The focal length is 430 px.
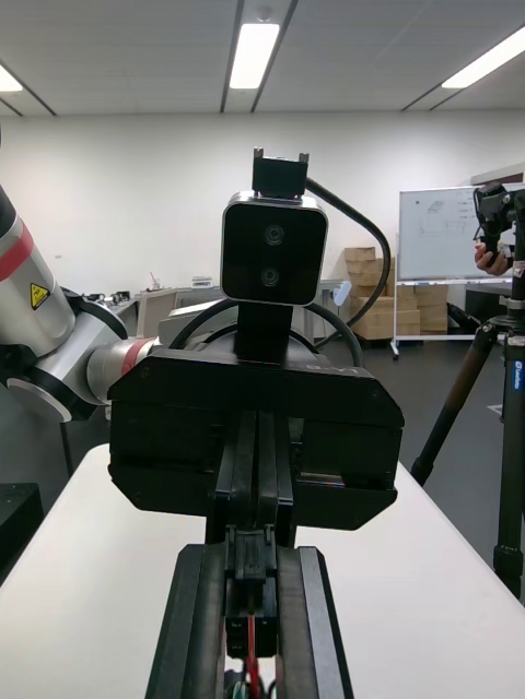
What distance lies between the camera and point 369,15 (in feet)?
10.19

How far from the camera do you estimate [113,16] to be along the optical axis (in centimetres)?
300.3

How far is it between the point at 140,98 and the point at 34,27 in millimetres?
1443

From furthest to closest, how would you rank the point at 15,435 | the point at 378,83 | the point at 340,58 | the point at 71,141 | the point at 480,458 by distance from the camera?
the point at 71,141 > the point at 378,83 > the point at 340,58 > the point at 15,435 > the point at 480,458

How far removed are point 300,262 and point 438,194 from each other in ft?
16.16

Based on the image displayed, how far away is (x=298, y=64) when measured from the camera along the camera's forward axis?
12.619 ft

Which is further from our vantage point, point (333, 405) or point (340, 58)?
point (340, 58)

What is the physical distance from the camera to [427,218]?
4.51 metres

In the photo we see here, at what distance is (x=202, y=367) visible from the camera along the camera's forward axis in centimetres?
16.8

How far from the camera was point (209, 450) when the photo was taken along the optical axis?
17.4 centimetres

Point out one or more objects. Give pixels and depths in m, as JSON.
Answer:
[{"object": "black plug", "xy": [254, 575], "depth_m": 0.085}]

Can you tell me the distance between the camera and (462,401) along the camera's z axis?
3.540 ft

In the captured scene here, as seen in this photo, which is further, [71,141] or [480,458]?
[71,141]

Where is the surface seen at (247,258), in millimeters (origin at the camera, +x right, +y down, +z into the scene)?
(-4, -38, 179)

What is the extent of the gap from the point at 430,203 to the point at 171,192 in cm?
287.6

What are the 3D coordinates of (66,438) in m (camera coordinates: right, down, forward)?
(-1.066, 0.493, 2.400)

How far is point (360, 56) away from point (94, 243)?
10.985 ft

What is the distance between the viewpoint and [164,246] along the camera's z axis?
199.16 inches
